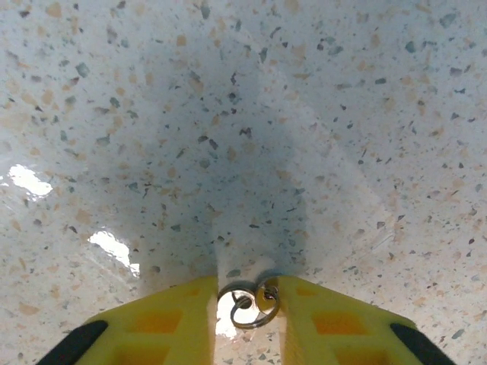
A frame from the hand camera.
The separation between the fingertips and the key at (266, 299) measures 0.8 centimetres.
